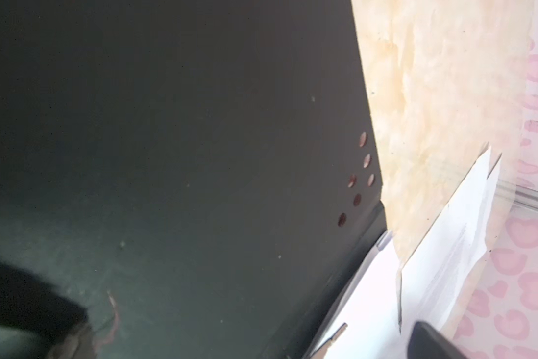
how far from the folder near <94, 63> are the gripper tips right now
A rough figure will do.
3 inches.
